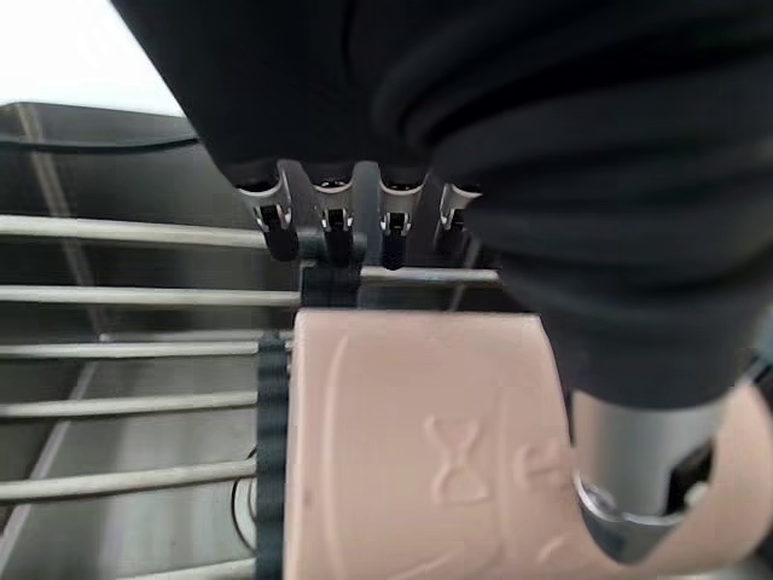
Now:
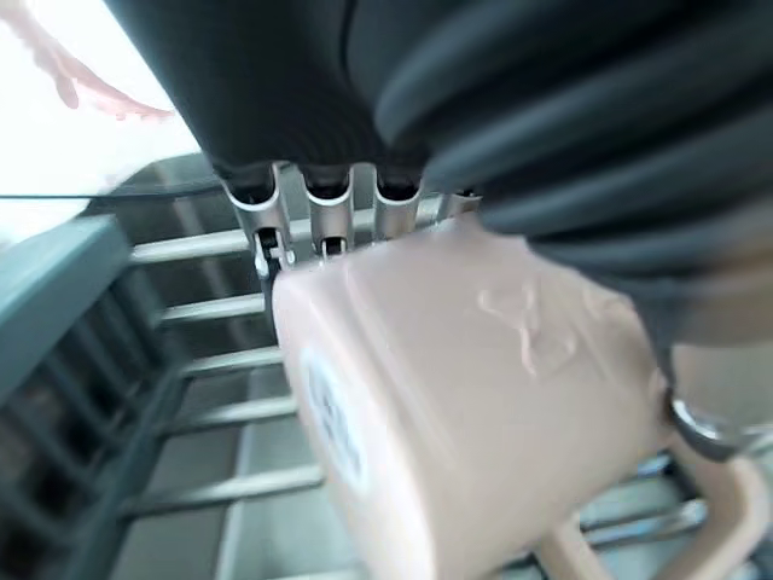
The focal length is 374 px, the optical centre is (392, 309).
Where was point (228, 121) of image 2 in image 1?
on the gripper
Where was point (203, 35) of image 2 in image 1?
on the gripper
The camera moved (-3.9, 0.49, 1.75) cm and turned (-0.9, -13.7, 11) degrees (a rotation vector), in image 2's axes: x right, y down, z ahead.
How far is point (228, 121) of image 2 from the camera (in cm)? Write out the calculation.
Same point in image 1: it moves with the camera, so can't triangulate
Estimated depth ≈ 8.1 cm
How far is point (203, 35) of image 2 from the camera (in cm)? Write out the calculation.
Same point in image 1: it moves with the camera, so can't triangulate
Estimated depth ≈ 6.1 cm
